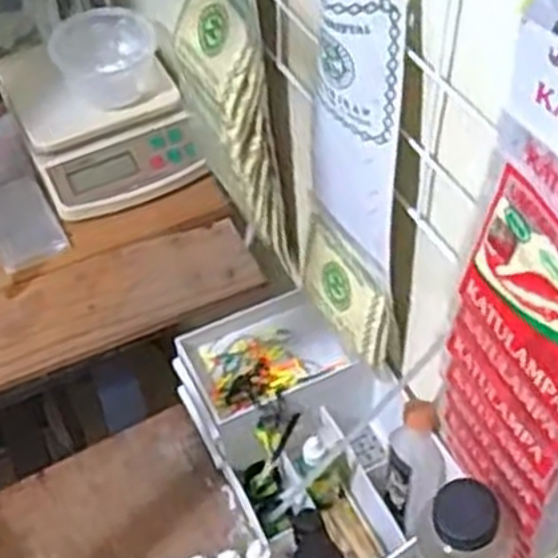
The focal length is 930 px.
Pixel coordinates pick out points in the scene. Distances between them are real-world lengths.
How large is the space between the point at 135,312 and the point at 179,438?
0.115m

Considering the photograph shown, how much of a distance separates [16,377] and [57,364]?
0.034m

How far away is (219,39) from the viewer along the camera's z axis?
684 millimetres

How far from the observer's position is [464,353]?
0.544m

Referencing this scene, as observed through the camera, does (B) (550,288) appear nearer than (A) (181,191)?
Yes

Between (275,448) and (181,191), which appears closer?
(275,448)

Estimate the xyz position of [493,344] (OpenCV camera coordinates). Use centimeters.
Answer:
(11.5, 3.5, 49.8)

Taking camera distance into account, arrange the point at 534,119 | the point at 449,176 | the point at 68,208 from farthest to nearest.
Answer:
the point at 68,208
the point at 449,176
the point at 534,119

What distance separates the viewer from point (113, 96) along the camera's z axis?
0.889 metres

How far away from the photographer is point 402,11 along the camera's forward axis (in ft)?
1.604

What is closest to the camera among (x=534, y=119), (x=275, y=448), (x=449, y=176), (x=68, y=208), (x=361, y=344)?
(x=534, y=119)

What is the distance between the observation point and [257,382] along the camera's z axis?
745 mm

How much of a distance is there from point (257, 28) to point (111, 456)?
38.5cm

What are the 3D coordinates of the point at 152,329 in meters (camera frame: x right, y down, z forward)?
(-0.107, 0.043, 0.798)

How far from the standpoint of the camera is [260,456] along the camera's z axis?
793mm

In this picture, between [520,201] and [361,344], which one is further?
[361,344]

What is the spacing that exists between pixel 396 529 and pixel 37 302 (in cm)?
35.8

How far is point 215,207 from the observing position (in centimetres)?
86.2

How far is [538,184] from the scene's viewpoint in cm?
42.2

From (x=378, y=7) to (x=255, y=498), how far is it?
1.423 ft

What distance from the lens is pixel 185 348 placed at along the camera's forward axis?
2.509 ft

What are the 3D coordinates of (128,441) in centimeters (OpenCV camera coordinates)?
(-12.9, 14.0, 81.2)

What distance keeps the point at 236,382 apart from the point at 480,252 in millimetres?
321
